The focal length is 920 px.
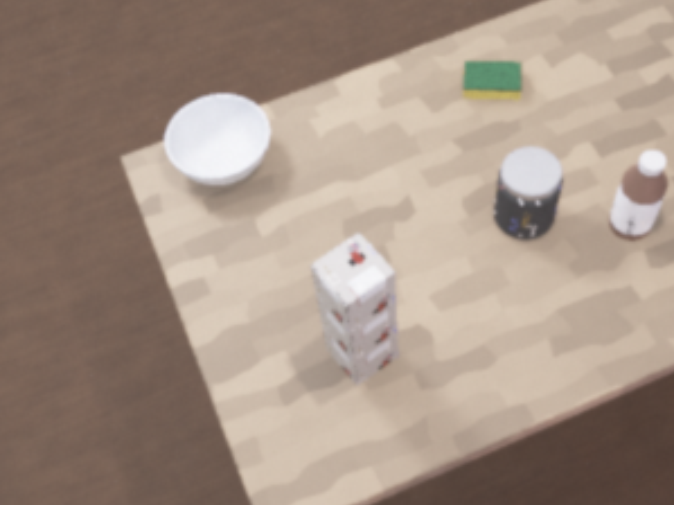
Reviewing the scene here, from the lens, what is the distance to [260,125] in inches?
53.52

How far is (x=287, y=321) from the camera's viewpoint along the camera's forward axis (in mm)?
1226

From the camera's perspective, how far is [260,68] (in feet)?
8.10

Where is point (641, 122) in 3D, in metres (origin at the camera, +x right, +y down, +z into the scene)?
(0.447, -0.190, 1.353)

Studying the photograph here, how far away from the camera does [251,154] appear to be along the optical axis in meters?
1.37

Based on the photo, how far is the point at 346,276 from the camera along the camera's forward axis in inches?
39.47

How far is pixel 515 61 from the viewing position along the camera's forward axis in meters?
1.40

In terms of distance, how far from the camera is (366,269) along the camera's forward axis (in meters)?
1.00

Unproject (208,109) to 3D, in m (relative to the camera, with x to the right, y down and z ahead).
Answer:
(-0.191, -0.213, 1.378)

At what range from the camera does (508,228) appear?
1.25 metres

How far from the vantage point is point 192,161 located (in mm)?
1367

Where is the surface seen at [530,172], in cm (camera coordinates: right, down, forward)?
(25.1, -10.3, 118.9)
